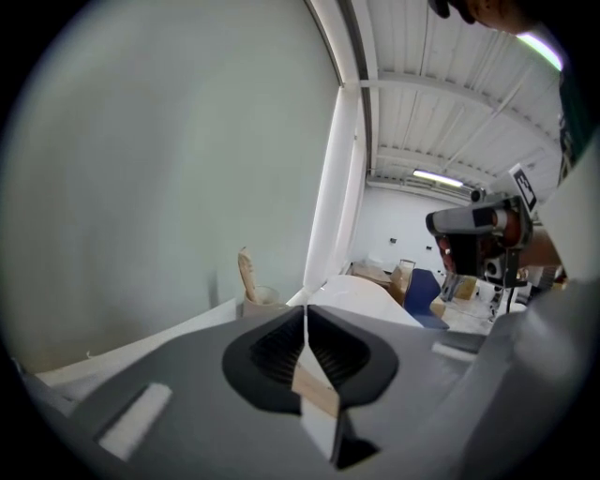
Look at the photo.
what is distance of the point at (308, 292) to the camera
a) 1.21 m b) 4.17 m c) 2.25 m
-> a
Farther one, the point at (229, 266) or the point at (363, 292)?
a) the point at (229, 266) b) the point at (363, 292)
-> b
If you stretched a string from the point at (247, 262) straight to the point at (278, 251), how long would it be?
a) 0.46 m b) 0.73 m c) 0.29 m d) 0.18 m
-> a
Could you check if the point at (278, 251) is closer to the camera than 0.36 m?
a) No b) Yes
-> a
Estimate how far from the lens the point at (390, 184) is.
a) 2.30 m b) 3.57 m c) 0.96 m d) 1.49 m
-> b
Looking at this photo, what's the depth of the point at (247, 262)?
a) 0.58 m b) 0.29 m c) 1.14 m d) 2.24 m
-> b
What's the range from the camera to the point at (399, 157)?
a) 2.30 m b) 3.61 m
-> a
